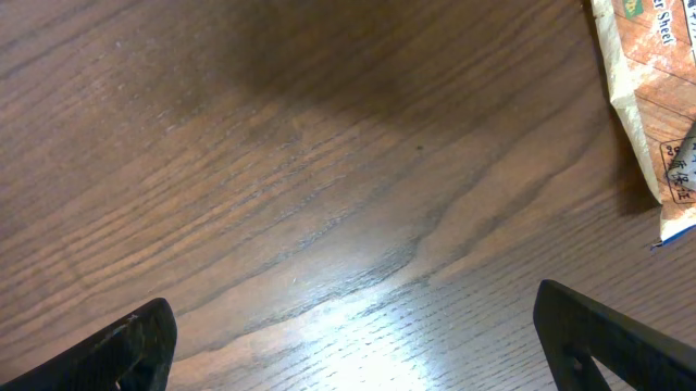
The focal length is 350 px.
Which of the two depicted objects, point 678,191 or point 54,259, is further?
point 54,259

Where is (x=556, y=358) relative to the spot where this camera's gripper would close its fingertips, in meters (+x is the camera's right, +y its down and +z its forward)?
(0.050, 0.004, -0.012)

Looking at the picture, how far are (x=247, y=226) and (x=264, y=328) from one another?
57 mm

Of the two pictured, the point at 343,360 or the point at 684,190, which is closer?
the point at 684,190

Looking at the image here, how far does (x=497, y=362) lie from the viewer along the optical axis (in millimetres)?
187

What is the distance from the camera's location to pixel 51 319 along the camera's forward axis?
196 mm

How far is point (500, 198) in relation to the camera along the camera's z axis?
0.17m

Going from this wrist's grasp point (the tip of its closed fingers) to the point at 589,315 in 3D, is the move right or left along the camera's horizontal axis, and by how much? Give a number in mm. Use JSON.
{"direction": "right", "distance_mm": 51}

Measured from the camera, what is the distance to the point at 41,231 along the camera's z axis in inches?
7.44

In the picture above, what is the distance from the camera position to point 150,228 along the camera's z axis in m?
0.19

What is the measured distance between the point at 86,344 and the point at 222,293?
0.407 feet

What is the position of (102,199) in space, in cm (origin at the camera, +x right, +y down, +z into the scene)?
(-12.8, 0.3, 18.5)

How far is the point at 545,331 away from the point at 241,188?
14.4cm

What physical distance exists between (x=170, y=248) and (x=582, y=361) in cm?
18.2

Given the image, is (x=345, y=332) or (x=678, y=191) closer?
(x=678, y=191)

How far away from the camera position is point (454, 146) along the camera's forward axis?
0.17 metres

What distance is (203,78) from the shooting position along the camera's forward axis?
17.4 cm

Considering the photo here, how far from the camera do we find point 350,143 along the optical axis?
175 mm

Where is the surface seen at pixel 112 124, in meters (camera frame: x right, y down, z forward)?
(-0.119, -0.036, 0.179)

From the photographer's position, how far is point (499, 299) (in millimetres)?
182

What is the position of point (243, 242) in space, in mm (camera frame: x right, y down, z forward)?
(-53, 25, 184)

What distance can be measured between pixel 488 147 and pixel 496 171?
1.2 cm

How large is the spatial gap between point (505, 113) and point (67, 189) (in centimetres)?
22.7

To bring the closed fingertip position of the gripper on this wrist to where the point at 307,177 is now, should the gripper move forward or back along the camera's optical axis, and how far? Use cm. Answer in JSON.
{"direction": "forward", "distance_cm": 8.3}

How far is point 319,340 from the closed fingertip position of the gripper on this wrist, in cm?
10.6
